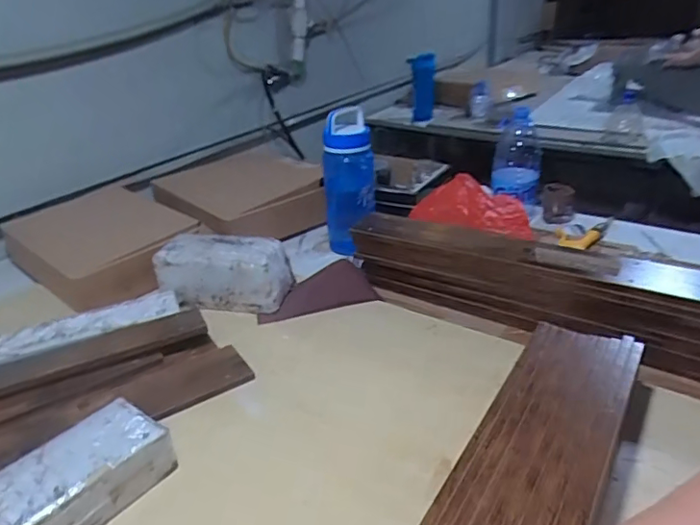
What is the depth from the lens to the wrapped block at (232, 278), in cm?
97.1
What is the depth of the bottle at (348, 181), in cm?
113.3
